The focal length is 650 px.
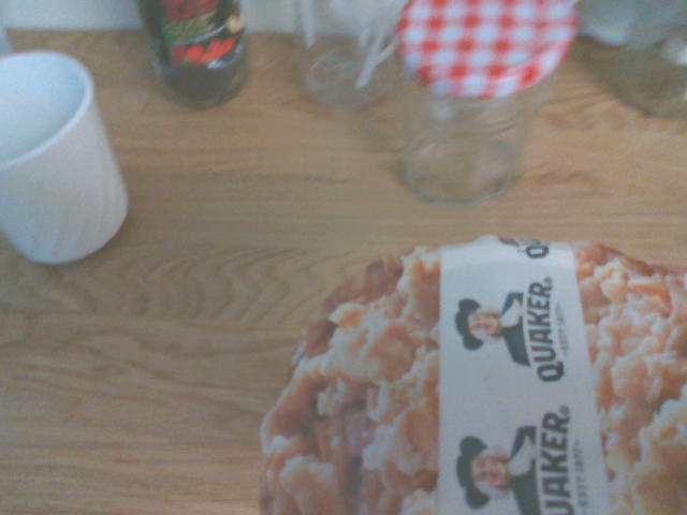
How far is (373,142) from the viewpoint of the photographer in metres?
0.410

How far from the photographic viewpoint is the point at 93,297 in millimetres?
364

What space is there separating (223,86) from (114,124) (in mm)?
78

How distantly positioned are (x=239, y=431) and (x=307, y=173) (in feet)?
0.535

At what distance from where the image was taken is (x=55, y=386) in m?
0.337

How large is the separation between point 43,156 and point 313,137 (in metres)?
0.164

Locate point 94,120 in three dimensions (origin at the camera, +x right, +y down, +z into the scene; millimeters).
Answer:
(-127, -67, 334)

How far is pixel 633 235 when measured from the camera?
0.356 m

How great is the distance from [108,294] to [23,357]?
53mm

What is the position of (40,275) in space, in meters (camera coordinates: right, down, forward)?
(-0.174, 0.014, 0.375)

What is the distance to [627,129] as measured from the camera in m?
0.397

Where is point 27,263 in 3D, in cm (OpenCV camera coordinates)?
(-18.4, 0.7, 38.1)

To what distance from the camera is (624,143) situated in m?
0.391

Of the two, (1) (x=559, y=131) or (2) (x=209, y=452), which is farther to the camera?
(1) (x=559, y=131)

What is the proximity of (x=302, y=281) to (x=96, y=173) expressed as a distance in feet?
0.404

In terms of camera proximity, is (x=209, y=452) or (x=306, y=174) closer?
(x=209, y=452)

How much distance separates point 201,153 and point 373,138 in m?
0.110

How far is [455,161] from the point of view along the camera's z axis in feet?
1.153

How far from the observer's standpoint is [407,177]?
1.261ft

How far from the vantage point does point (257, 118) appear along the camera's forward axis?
0.432 metres
